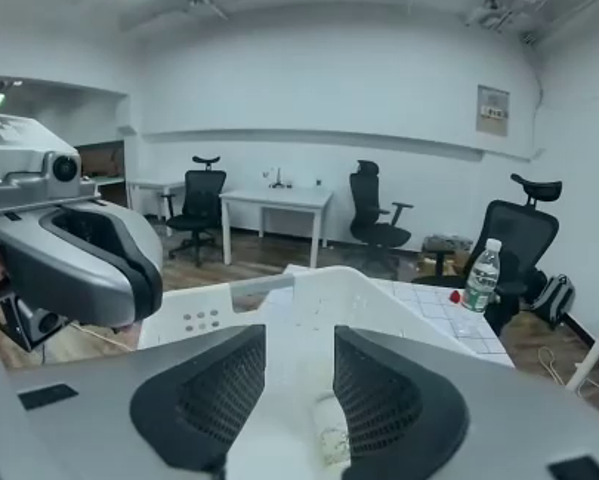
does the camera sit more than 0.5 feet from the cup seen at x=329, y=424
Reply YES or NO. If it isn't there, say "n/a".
YES
